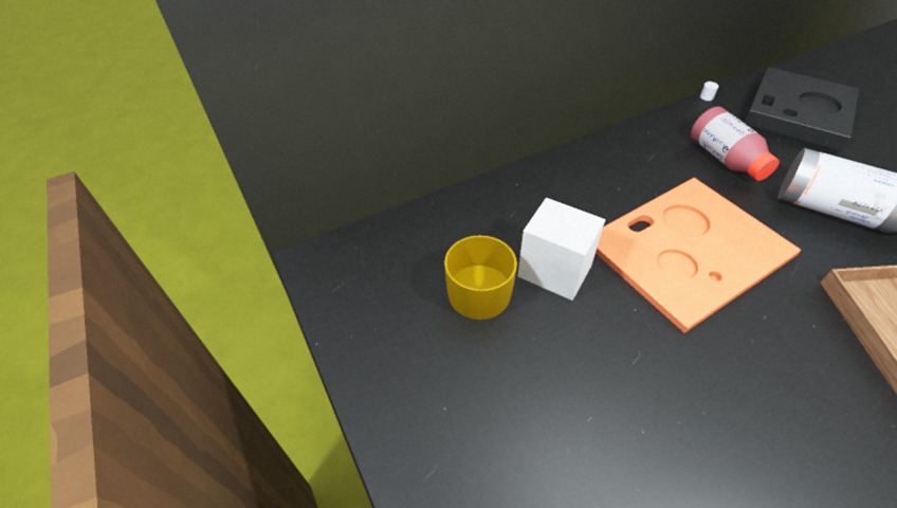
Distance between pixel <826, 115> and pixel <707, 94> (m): 0.15
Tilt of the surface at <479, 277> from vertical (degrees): 90
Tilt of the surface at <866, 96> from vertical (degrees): 90
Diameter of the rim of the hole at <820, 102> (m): 0.05
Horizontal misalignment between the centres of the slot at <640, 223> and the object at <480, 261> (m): 0.20
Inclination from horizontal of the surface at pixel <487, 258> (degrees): 87
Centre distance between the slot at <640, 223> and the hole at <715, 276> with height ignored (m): 0.09
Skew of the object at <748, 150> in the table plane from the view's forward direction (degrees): 21
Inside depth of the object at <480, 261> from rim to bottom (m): 0.04
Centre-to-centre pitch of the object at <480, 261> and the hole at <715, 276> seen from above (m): 0.24
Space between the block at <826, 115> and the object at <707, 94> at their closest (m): 0.05
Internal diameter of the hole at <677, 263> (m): 0.04
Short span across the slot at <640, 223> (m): 0.02
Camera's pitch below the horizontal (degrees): 49
